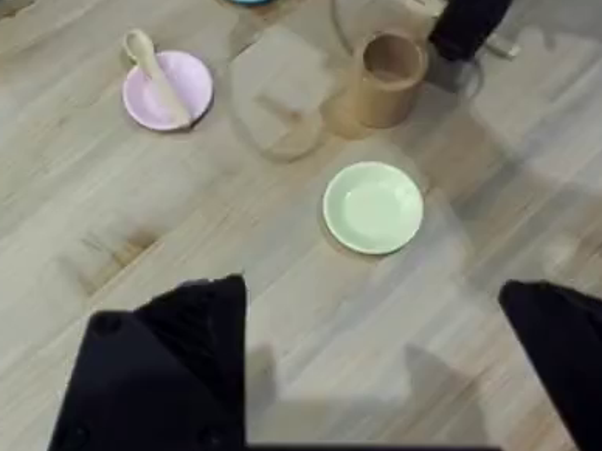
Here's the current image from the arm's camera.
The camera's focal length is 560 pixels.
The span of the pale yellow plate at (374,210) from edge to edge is eight centimetres.
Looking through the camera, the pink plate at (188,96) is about fifty centimetres away.
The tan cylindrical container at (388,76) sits forty-eight centimetres from the camera.
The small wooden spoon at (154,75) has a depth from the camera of fifty centimetres.
